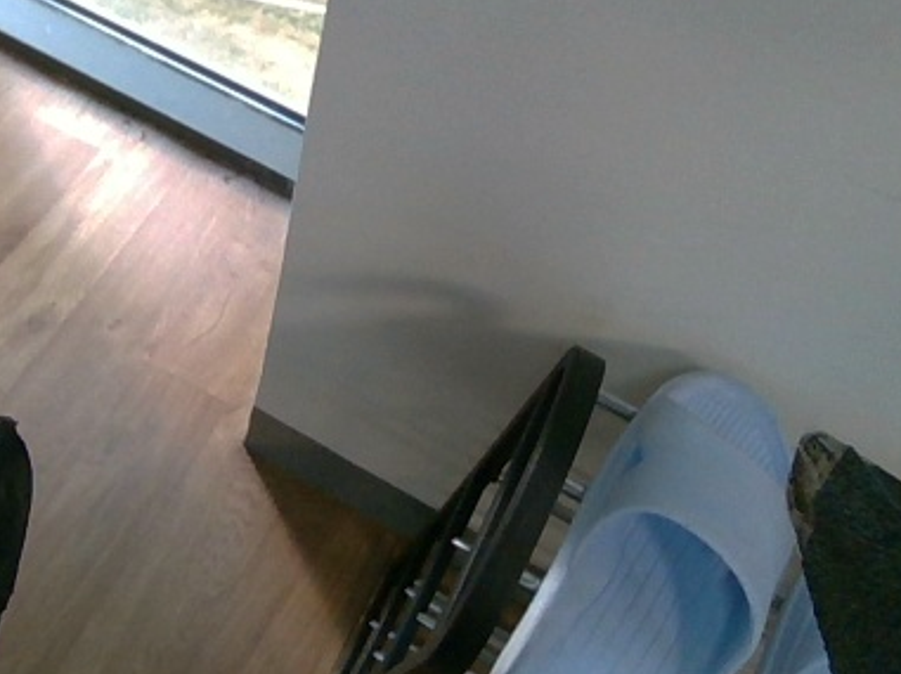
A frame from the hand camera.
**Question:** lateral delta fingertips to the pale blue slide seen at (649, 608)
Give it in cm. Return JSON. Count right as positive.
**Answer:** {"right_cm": 14}

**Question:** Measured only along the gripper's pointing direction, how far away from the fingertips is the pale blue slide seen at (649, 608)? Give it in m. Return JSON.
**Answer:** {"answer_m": 0.22}

